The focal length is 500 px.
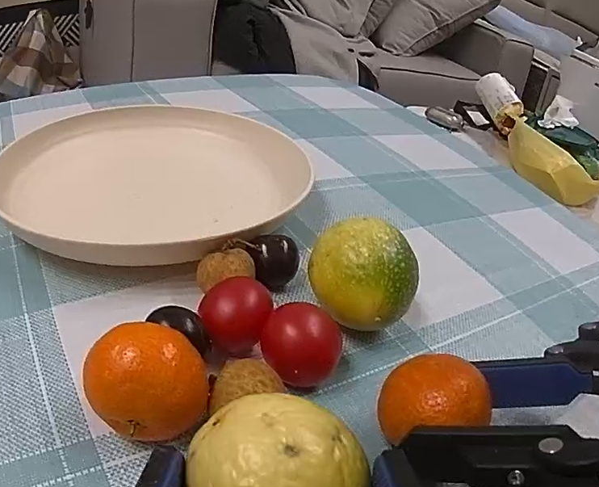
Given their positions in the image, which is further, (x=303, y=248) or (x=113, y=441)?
(x=303, y=248)

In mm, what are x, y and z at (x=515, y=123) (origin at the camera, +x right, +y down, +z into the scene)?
(423, -251, 901)

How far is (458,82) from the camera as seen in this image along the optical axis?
1776 millimetres

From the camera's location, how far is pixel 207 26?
4.194 ft

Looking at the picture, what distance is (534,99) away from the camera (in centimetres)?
193.9

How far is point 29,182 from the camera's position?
0.345 meters

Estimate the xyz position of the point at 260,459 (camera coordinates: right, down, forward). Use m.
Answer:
(-0.009, 0.051, 0.110)

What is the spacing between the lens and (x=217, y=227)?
33.8cm

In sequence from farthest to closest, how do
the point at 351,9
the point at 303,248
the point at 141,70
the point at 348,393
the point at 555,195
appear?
the point at 351,9
the point at 141,70
the point at 555,195
the point at 303,248
the point at 348,393

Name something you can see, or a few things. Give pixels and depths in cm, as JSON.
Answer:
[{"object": "large yellow-green round citrus", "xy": [278, 483], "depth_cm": 10.6}]

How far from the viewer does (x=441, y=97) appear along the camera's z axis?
1.771 m

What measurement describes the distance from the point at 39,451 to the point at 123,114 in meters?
0.340

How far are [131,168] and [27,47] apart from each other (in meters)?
2.215

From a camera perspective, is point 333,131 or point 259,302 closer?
point 259,302

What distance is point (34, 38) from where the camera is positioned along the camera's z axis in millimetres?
2027

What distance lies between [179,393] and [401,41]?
1.865 metres

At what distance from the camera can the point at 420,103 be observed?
1727 mm

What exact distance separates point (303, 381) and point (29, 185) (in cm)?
26.6
